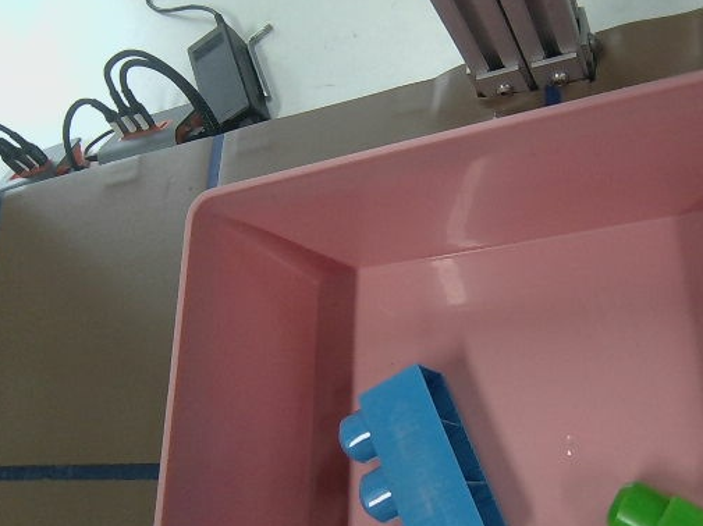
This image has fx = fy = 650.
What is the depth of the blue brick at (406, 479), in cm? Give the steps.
True size ~ 6.0 cm
Endpoints: (360, 499), (473, 452)
Size in pixels = sqrt((473 - 360)**2 + (499 - 452)**2) = 122 px
Distance from the camera = focal length * true size / size in pixels = 650 * 6.0 / 122 = 32.0 cm
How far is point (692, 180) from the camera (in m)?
0.293
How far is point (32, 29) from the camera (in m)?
0.763
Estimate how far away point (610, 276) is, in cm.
32.9
